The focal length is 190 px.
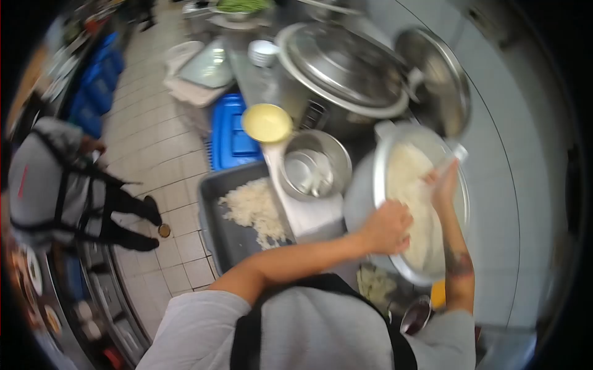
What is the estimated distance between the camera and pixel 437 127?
0.46m

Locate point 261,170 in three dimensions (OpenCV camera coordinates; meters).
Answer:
(-0.113, -0.088, 0.771)

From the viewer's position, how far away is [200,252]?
1243 millimetres

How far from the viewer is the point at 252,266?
0.28 m

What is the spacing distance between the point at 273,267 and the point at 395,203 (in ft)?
0.85

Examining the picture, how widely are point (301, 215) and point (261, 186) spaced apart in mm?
267

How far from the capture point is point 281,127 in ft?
1.92

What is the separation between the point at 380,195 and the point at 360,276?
0.36m

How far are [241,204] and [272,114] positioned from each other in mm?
391

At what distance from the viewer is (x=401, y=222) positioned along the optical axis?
0.32 metres

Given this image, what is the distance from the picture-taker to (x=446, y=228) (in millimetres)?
294

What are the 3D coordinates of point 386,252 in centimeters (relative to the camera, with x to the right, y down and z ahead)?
(18.6, 11.5, 31.9)

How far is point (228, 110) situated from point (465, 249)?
1.10m

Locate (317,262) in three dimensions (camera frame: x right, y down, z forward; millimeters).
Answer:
(48, 121, 310)

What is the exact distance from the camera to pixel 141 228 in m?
1.15

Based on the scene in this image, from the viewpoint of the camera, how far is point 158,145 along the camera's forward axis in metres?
1.46

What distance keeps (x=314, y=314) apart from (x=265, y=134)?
1.673ft

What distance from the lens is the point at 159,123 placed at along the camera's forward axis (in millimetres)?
1472
